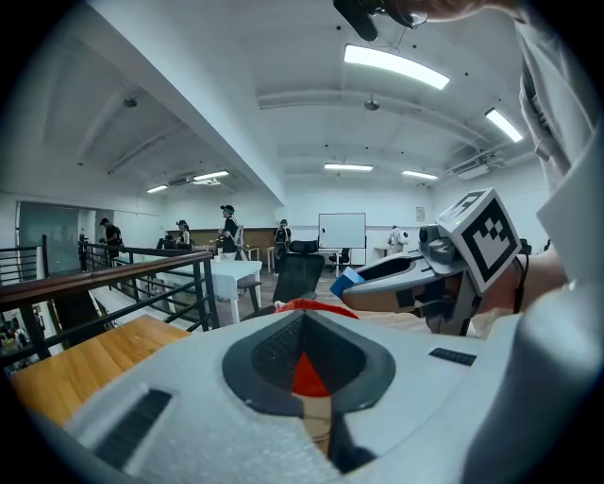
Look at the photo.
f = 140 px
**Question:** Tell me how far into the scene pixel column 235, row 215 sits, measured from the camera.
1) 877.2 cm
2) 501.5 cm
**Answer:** 2)

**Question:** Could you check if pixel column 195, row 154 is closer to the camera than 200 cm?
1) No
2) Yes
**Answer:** 1)

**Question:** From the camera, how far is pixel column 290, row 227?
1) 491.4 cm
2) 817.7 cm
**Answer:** 1)

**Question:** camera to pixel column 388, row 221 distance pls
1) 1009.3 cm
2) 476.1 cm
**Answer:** 2)

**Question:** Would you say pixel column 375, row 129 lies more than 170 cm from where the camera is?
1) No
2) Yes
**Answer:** 2)

